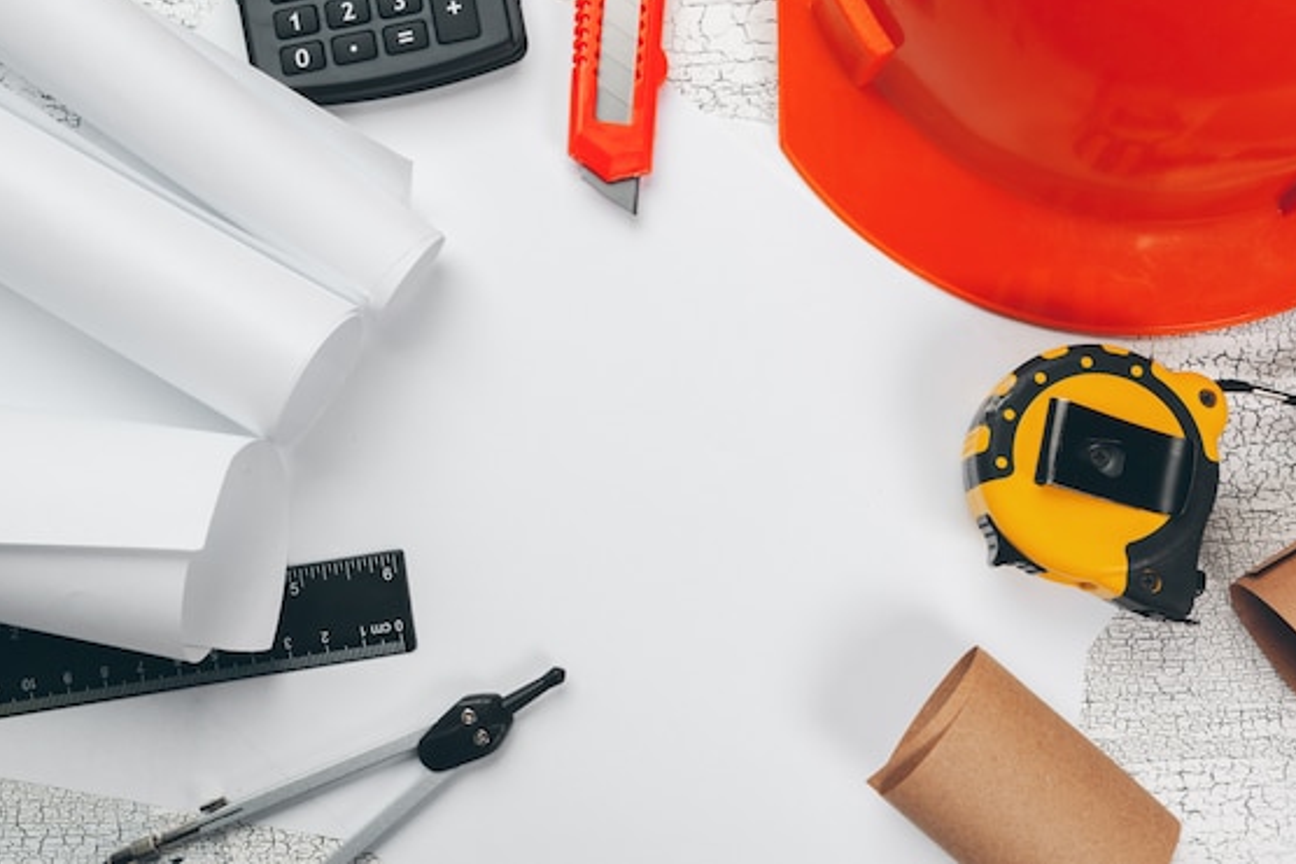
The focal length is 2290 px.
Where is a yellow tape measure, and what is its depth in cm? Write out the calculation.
Location: (1099, 473)
Edges: (1012, 373), (1199, 592)
Span in pixels = sqrt((1199 - 1012)**2 + (592 - 373)**2) = 288 px
Actual span ~ 7.3 cm
Distance from the camera = focal length * actual span / span in pixels = 2290 * 7.3 / 288 = 58.0 cm
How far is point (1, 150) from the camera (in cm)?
56.4
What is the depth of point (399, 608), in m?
0.605
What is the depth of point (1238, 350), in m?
0.613
